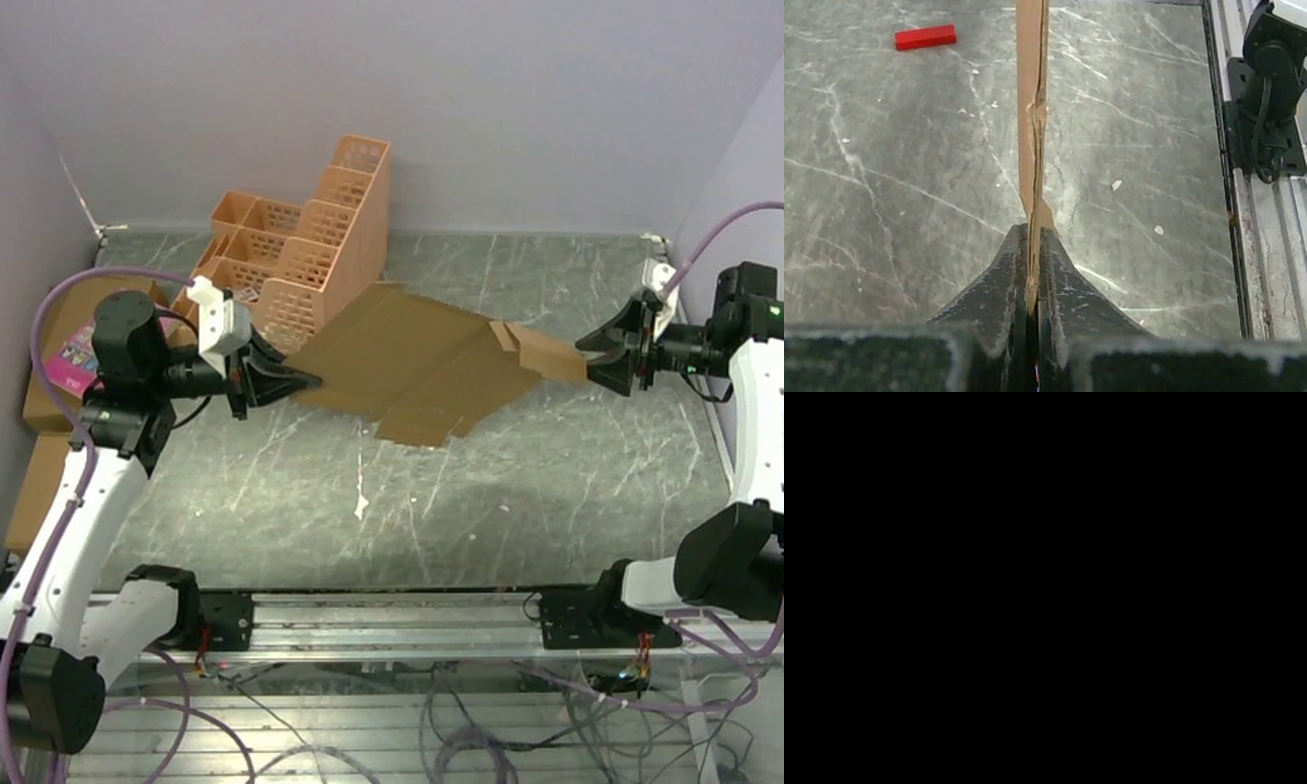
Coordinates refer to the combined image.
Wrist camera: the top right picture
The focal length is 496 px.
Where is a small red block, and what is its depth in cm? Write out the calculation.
Position in the image: (925, 37)
Endpoints: (895, 41), (955, 33)
Span in pixels = sqrt((955 - 895)^2 + (41 - 33)^2) = 61 px
Actual span: about 8.7 cm
Distance from the camera = focal length * actual span / span in pixels = 496 * 8.7 / 61 = 70.7 cm
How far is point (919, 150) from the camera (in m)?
0.591
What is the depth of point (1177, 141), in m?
0.590
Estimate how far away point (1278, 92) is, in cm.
54.3
